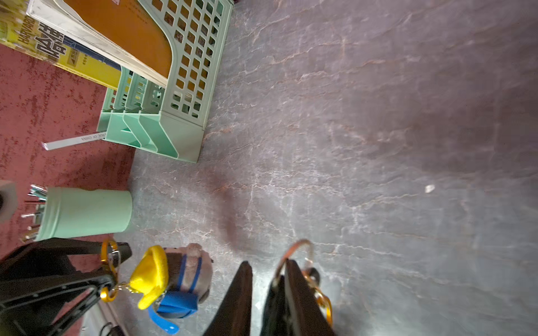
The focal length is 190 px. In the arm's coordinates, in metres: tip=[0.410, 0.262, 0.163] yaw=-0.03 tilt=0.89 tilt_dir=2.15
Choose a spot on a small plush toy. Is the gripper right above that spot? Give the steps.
Small plush toy: pixel (172, 273)
Where the gripper would land: (342, 239)
Gap right in the picture ≈ -0.151 m
Gap up in the picture ≈ -0.034 m
Picture right, in the arm's axes = (cos(yaw), sin(yaw)) = (cos(-0.03), sin(-0.03)) = (1.000, -0.030)
Picture up, in the arm's axes = (-sin(yaw), cos(yaw)) = (0.030, 1.000)
Move = gap right · picture right + gap up · picture up = -0.151 · (1.000, -0.030) + (-0.034) · (0.030, 1.000) = (-0.152, -0.029) m
Target = tip + move = (0.410, 0.262) + (-0.152, -0.029) = (0.258, 0.233) m
Distance to move = √((-0.152)² + (-0.029)²) = 0.155 m
Lined up (within 0.02 m)? 0.155 ≥ 0.02, so no
